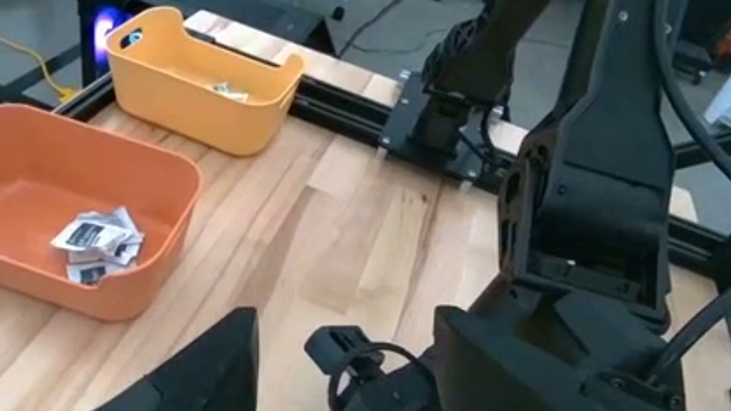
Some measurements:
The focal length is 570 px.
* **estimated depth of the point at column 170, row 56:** 68.9 cm.
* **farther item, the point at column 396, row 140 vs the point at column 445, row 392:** The point at column 396, row 140.
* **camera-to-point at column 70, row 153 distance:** 47.9 cm.
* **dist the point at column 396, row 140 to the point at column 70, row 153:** 36.4 cm.
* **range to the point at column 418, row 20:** 332.9 cm.
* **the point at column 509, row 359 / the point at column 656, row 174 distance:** 24.9 cm.
